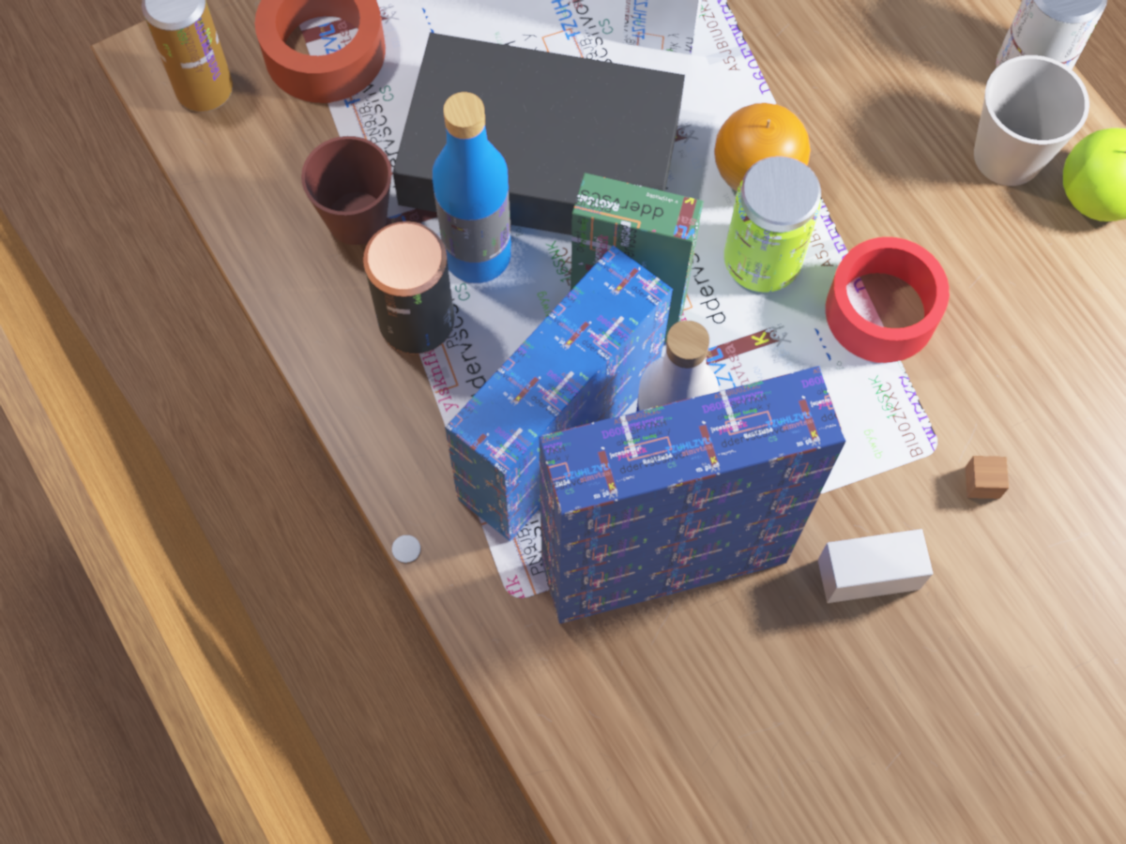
Prompt: Tell me how far into the scene the surface at (184, 23) sits, measured from the camera. (Unit: metres) A rough figure will do. Digits only.
Response: 1.3

Prompt: What distance is the bottle @ (472, 195) from the camera at? (Unit: metres) A rough figure will do. Digits only.
Response: 1.3

Prompt: When you look at this photo, can you tell me which of the two, the box @ (683, 491) or the surface at (272, 134), is positioned farther away from the camera that took it?
Response: surface at (272, 134)

Prompt: The surface at (314, 758) or the surface at (692, 324): which one is farther away from the camera?
Response: surface at (314, 758)

Prompt: How far away from the viewer does the surface at (570, 602) sit? (Unit: metres) A rough figure will do. Digits only.
Response: 1.2

